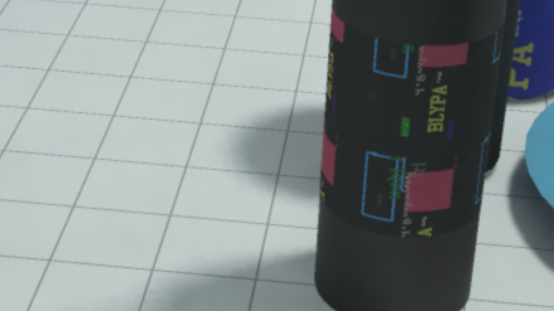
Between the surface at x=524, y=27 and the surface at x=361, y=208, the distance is 0.195 m.
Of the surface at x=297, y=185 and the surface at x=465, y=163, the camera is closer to the surface at x=465, y=163.
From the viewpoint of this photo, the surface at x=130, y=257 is 0.575 m away.
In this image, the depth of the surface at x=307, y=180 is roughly 0.631 m.
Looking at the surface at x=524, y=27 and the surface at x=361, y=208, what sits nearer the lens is the surface at x=361, y=208.
